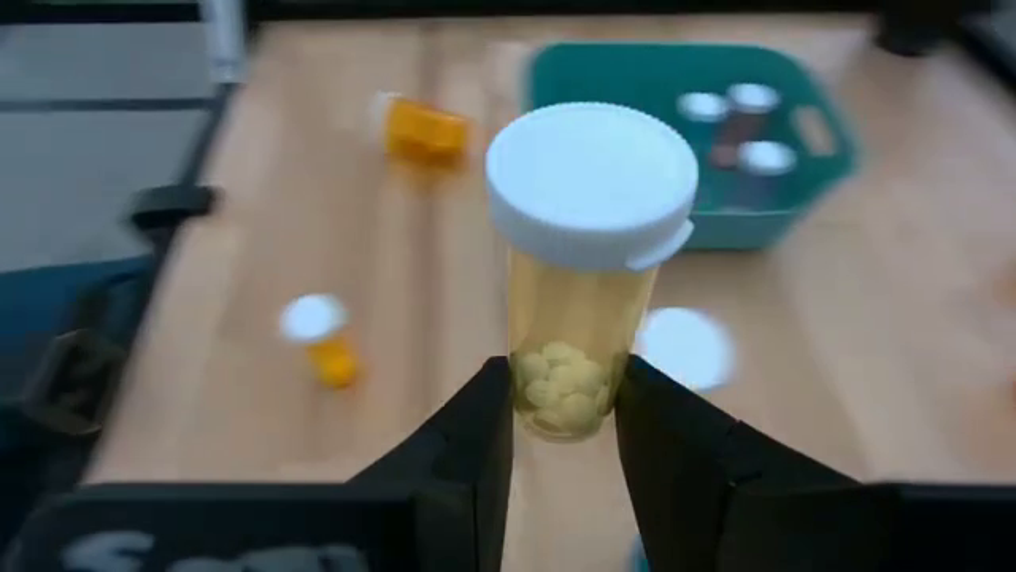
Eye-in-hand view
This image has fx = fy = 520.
Query: Is the white round cap at (591, 164)'s width under 1.3 cm? Reply YES or NO.
Result: NO
Query: what's the real distance the pale yellow bottle at (315, 316) to the teal bin at (637, 77)
Round it. Tell me briefly.
Result: Somewhere around 29 cm.
